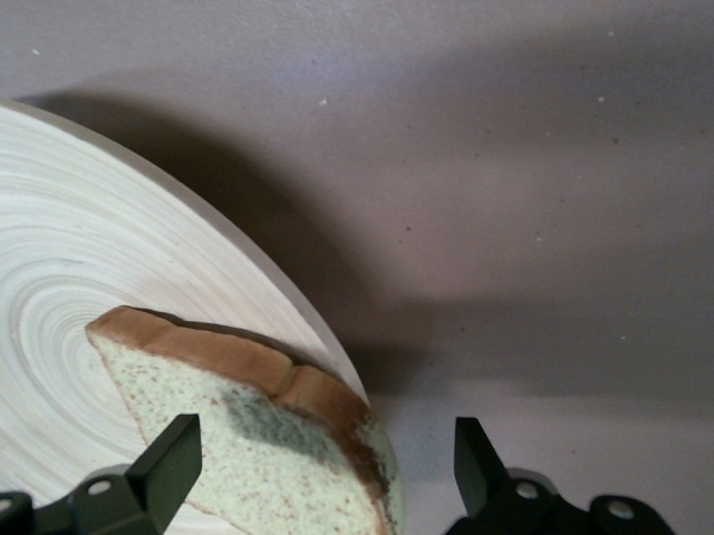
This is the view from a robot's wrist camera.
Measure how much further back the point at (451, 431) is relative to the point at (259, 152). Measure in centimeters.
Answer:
4.1
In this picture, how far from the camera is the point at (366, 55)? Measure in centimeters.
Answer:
13.8
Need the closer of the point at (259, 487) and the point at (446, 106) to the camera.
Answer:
point at (446, 106)
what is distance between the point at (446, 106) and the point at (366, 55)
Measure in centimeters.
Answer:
3.1
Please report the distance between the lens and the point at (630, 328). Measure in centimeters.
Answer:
15.7
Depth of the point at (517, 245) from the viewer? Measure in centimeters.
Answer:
15.4
